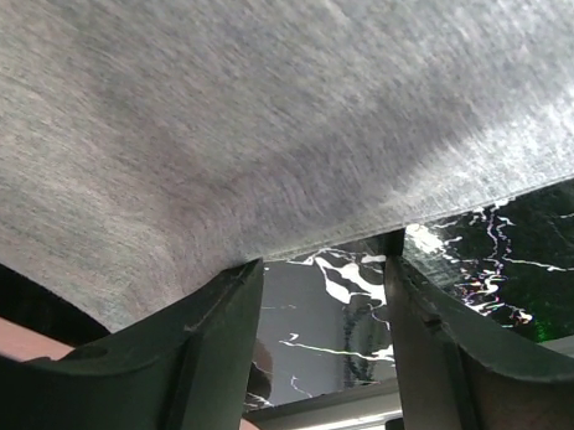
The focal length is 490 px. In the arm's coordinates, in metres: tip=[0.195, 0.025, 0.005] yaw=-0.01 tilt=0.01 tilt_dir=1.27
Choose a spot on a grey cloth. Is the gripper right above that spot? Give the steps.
Grey cloth: pixel (184, 89)
Going straight down, the gripper lands at: (319, 263)
Offset right in the image ≈ -0.028 m
Offset up in the image ≈ 0.066 m
Image right, in the arm's axes = (cos(yaw), sin(yaw)) = (cos(-0.01), sin(-0.01)) = (1.000, -0.010)
Image up, in the arm's axes = (-sin(yaw), cos(yaw)) = (0.010, 1.000)
Move = offset right * image right + offset up * image up = -0.028 * (1.000, -0.010) + 0.066 * (0.010, 1.000) = (-0.027, 0.066) m
Target = tip + move = (0.195, 0.025) + (-0.027, 0.066) = (0.168, 0.091) m
Length of the move = sqrt((-0.027)^2 + 0.066^2) = 0.071 m
Lined up (within 0.02 m)? 0.071 >= 0.02, so no
